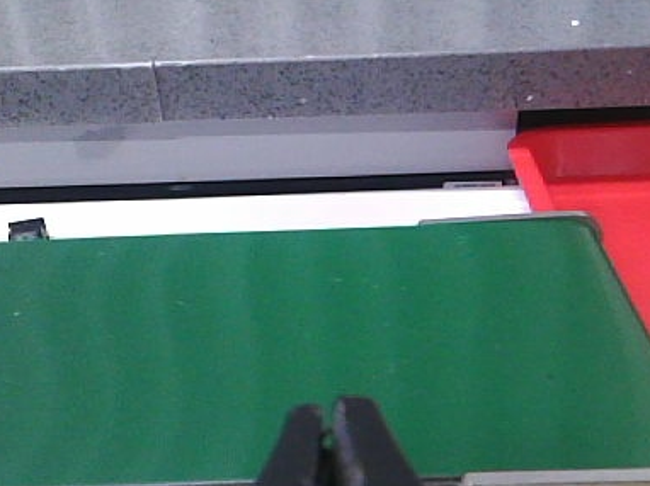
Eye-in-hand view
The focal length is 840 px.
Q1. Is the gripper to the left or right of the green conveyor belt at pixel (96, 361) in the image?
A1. right

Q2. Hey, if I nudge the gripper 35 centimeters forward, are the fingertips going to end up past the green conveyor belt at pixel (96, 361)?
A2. yep

